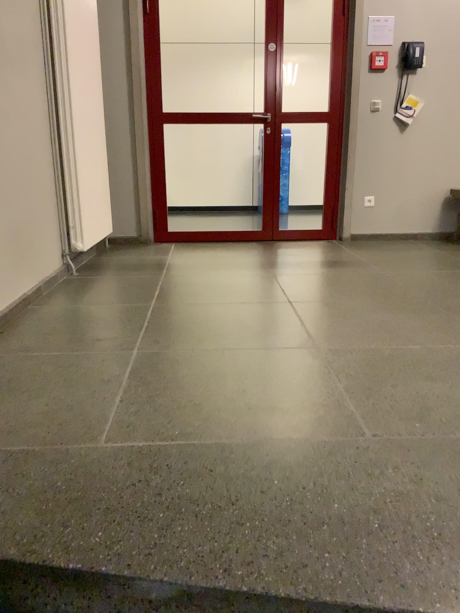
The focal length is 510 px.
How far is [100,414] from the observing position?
1510mm

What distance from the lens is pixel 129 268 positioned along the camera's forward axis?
3.50m

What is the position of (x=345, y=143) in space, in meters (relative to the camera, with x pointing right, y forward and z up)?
(0.99, 4.38, 1.34)

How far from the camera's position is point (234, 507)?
111 centimetres

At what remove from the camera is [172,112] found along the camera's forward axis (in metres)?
4.37

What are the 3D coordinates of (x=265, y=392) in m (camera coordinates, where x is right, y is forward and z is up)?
(0.12, 1.65, -0.30)

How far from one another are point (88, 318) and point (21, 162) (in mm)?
888

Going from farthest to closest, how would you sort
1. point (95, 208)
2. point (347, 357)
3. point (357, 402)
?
point (95, 208), point (347, 357), point (357, 402)

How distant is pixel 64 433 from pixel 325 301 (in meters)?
1.63

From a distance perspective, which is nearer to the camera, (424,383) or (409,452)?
(409,452)

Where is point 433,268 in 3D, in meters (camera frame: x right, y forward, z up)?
(1.38, 3.46, 0.21)

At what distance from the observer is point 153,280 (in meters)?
3.15

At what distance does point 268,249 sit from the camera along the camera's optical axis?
4.25 meters

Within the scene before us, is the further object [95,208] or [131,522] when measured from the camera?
[95,208]

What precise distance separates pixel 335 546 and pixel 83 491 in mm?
565

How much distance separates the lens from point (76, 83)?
10.9 ft

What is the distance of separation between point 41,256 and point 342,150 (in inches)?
108

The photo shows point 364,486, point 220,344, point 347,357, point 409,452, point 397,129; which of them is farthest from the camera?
point 397,129

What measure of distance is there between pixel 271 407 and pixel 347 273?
6.40 feet

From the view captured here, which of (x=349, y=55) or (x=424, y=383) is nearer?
(x=424, y=383)

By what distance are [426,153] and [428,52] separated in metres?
0.81

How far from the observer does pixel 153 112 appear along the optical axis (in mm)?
4258

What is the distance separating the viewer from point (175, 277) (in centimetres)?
322
